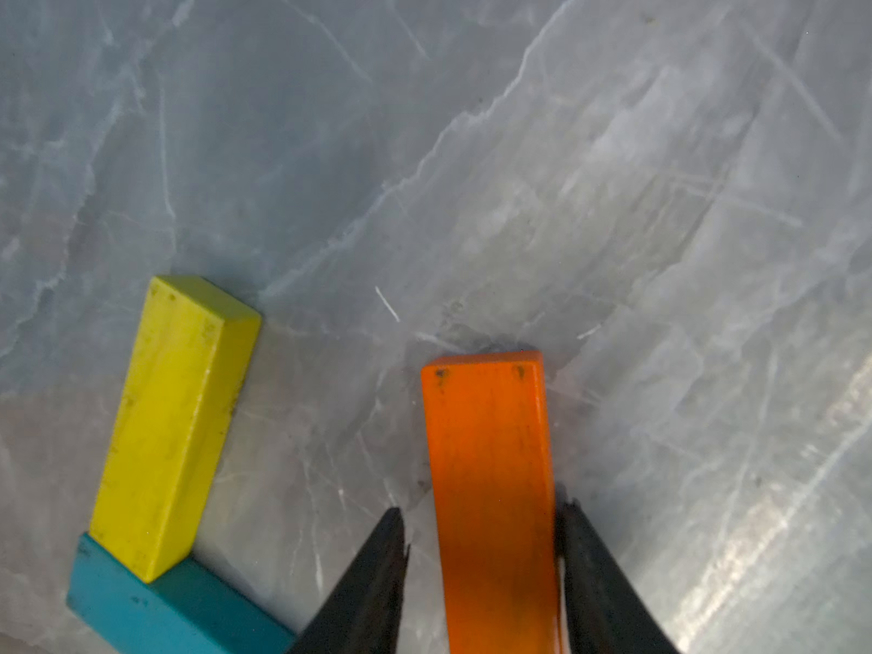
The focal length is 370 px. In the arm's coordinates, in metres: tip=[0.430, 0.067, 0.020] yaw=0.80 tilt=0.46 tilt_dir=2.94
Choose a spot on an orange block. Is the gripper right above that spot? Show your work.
Orange block: pixel (490, 481)
Going straight down, the gripper lands at: (486, 529)
Error right in the image ≈ 0.003 m
Error up in the image ≈ 0.017 m
Image right, in the arm's axes = (cos(yaw), sin(yaw)) = (cos(0.80), sin(0.80)) = (0.697, 0.717)
Image up, in the arm's axes = (-sin(yaw), cos(yaw)) = (-0.717, 0.697)
Move = error right × image right + error up × image up = 0.003 × (0.697, 0.717) + 0.017 × (-0.717, 0.697) = (-0.010, 0.014) m
New position = tip + move = (0.430, 0.067) + (-0.010, 0.014) = (0.420, 0.081) m
Distance to move = √((-0.010)² + 0.014²) = 0.017 m
Lined up (within 0.02 m)? 0.017 < 0.02, so yes
